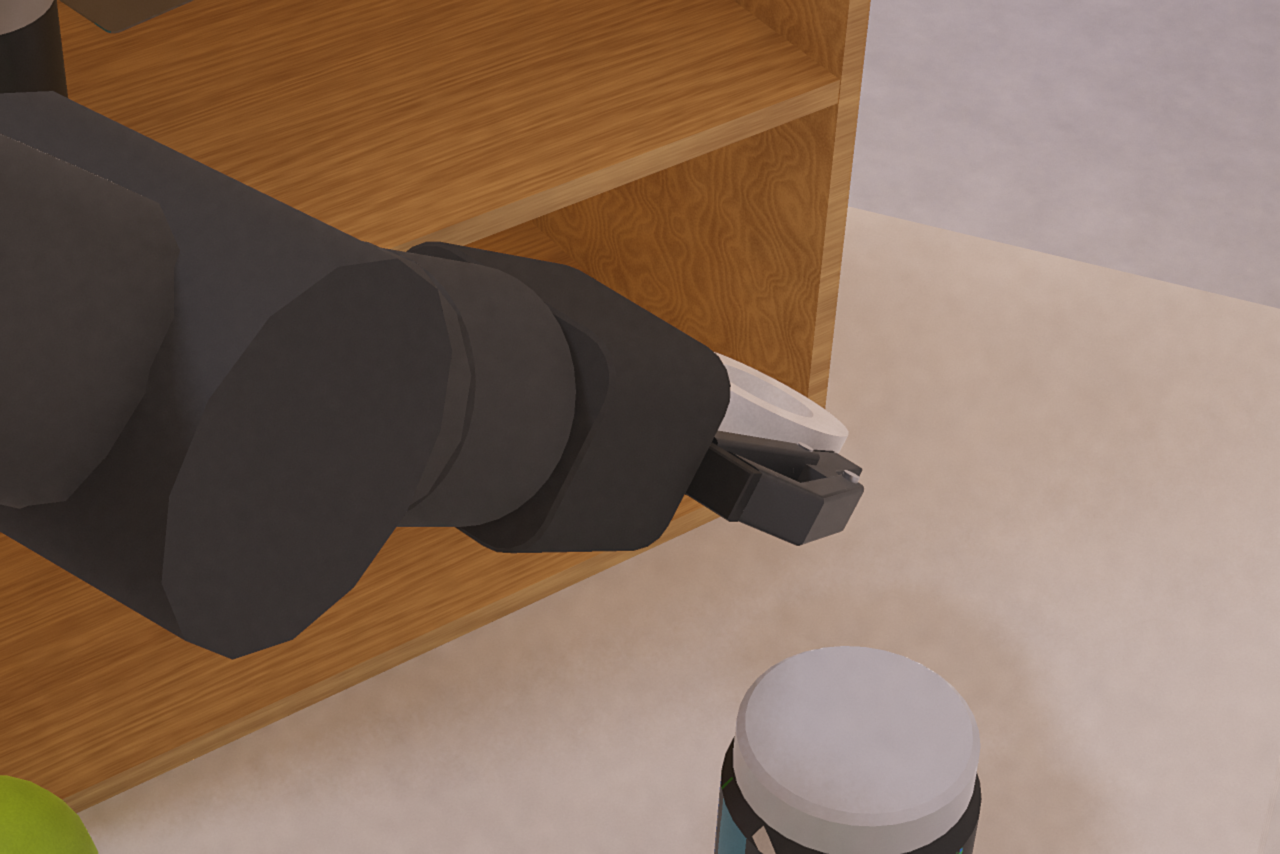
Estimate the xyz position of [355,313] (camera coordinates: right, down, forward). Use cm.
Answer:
(-5.0, -2.0, 46.8)

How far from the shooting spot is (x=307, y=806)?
0.784 metres

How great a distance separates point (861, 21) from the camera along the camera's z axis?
789mm

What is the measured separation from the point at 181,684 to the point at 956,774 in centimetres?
28.6

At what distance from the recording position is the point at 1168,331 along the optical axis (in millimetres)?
974

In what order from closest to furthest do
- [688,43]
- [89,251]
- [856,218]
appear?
[89,251], [688,43], [856,218]

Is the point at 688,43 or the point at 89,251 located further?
the point at 688,43

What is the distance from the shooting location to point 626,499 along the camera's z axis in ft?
2.032

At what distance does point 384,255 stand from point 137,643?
37.8 centimetres

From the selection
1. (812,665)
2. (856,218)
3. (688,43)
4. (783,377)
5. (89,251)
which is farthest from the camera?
(856,218)

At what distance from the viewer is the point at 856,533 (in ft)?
2.901

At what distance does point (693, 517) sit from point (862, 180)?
1685 millimetres

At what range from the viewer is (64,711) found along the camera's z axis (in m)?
0.798

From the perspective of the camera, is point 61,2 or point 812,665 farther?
point 61,2

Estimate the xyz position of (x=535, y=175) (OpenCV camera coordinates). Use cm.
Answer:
(-3.0, -7.1, 75.5)

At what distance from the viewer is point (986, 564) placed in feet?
2.872

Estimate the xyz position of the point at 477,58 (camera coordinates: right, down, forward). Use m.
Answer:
(-0.049, -0.111, 0.800)

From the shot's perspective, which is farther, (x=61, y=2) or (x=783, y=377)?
(x=783, y=377)

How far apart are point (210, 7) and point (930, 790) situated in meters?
0.354

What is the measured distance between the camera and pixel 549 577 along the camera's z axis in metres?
0.851

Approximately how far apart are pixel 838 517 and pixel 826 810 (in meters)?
0.095

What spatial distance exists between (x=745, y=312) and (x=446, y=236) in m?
0.180

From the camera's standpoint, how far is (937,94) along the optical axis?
2650mm
